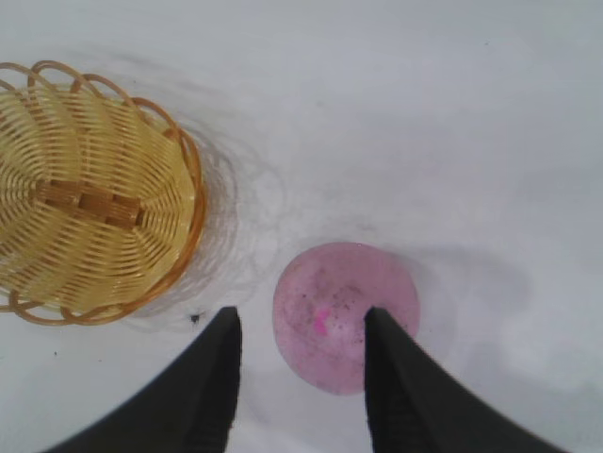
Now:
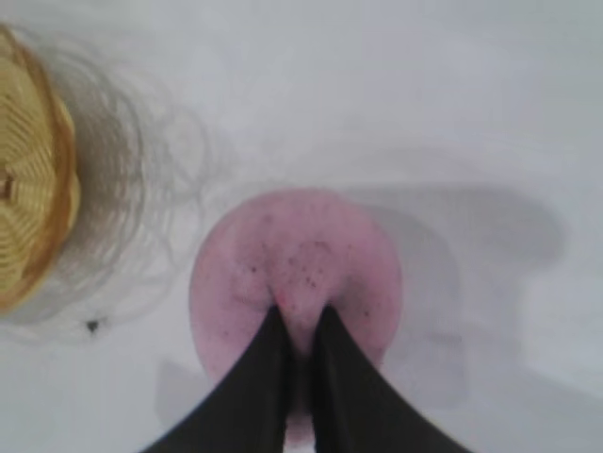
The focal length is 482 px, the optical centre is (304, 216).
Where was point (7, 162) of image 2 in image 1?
[140, 200]
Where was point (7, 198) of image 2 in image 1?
[138, 225]
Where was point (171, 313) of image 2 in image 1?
[254, 310]
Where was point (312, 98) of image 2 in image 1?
[359, 164]
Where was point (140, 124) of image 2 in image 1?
[236, 176]
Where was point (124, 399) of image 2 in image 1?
hidden
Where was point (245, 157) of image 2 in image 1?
[311, 202]
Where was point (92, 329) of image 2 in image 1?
[195, 321]
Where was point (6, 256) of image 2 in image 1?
[135, 266]
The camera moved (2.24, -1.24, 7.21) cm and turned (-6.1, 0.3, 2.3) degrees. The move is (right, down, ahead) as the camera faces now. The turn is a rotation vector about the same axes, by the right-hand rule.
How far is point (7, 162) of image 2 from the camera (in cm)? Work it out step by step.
Match in image 1: (140, 200)
Lens distortion: small
Without the rotation = (140, 200) rotated by (6.1, -0.3, -2.3) degrees = (134, 155)
Shift in x = 134 - 7 = 127 px
Pixels from centre = 134 - 304 = -170 px
Depth = (focal length * move right - pixels from centre * move ahead) / shift = (482 * 2.24 - (-170) * 7.21) / 127 = (1079.68 - (-1225.7)) / 127 = 2305.38 / 127 = 18.2 cm
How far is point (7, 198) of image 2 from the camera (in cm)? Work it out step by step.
Match in image 1: (138, 225)
Lens distortion: small
Without the rotation = (138, 225) rotated by (6.1, -0.3, -2.3) degrees = (134, 180)
Shift in x = 134 - 7 = 127 px
Pixels from centre = 134 - 304 = -170 px
Depth = (focal length * move right - pixels from centre * move ahead) / shift = (482 * 2.24 - (-170) * 7.21) / 127 = (1079.68 - (-1225.7)) / 127 = 2305.38 / 127 = 18.2 cm
